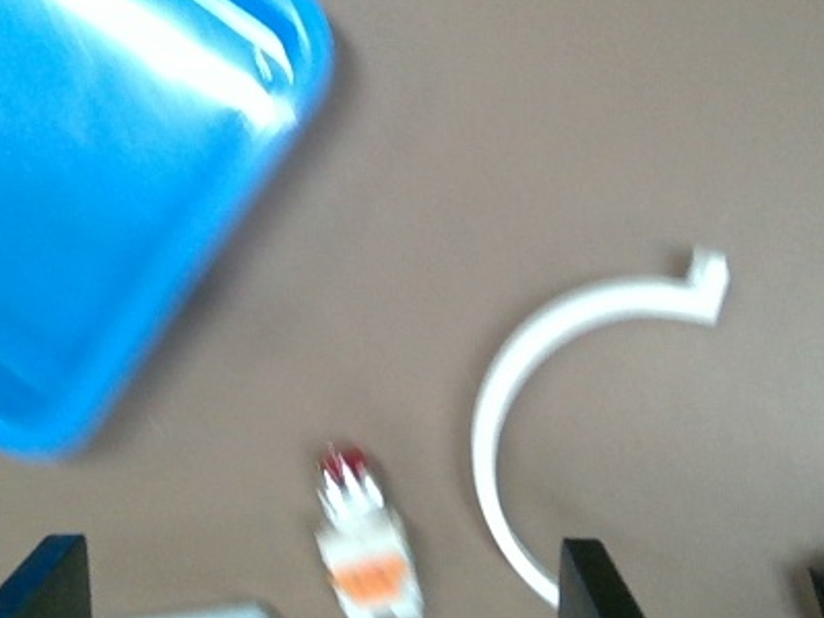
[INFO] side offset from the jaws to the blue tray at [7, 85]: left: 17.7 centimeters
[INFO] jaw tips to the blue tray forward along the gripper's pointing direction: 25.4 centimeters
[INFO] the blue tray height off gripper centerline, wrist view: up: 13.9 centimeters
